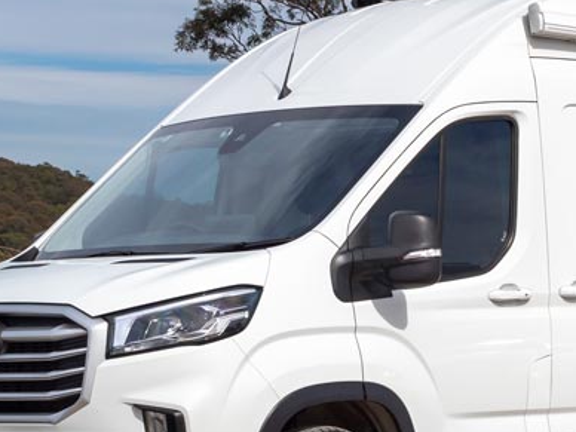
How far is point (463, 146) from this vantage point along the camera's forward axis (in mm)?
9348

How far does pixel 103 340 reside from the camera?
8319mm

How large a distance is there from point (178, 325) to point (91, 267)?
27.1 inches

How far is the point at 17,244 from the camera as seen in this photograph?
50.6 feet

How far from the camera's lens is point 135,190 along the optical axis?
992cm

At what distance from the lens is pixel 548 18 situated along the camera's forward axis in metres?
9.79

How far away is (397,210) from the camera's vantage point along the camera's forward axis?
9044 millimetres

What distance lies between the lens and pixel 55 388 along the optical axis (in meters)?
8.46

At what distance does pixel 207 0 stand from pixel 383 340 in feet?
134

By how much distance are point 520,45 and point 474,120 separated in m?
0.52

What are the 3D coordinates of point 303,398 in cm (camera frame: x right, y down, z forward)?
(6, 76, 856)

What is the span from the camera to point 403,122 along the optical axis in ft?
30.1

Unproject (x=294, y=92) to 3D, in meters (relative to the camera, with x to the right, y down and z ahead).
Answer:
(0.03, -0.58, 9.79)

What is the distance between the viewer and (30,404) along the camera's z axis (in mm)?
8556

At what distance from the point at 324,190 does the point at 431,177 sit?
1.70ft

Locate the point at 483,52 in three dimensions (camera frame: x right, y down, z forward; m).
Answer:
(0.90, -0.76, 9.52)

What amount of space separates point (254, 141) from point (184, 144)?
52cm

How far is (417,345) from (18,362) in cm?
172
